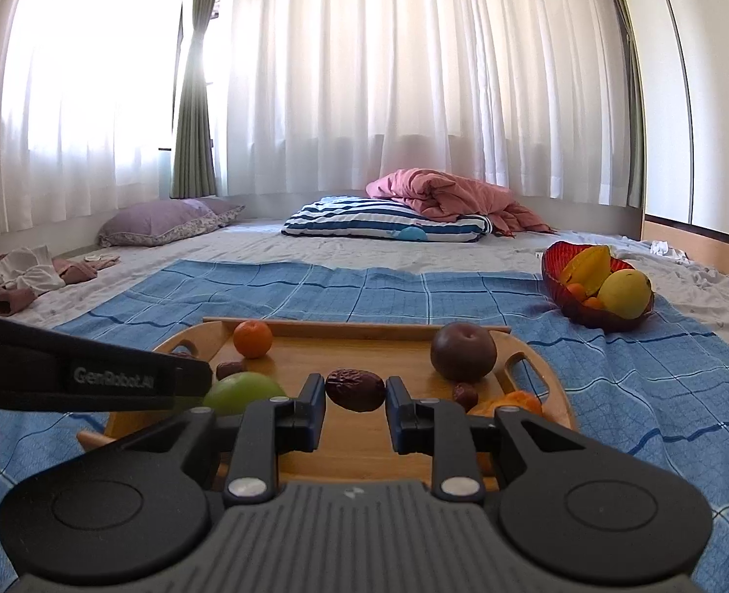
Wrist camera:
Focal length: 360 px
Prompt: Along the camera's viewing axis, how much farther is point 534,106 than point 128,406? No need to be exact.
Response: Approximately 1.4 meters

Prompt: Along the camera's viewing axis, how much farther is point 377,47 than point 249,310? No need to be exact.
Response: Approximately 1.0 meters

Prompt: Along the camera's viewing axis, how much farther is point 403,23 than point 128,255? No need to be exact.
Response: Approximately 0.4 meters

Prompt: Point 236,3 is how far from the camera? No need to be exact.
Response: Approximately 1.4 meters

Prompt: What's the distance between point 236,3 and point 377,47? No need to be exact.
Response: Approximately 0.8 meters

